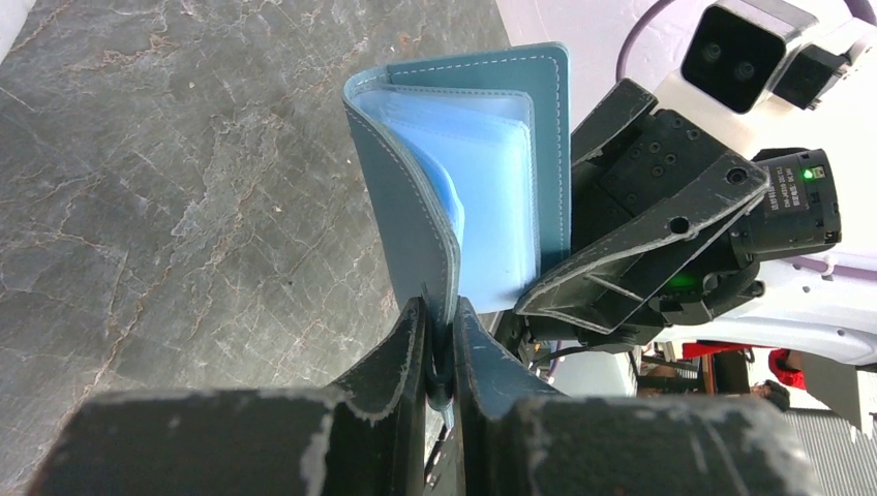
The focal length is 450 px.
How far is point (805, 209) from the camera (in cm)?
24.5
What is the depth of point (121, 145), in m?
0.19
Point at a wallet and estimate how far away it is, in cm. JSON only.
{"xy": [458, 118], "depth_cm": 14.1}
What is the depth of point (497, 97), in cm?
14.4
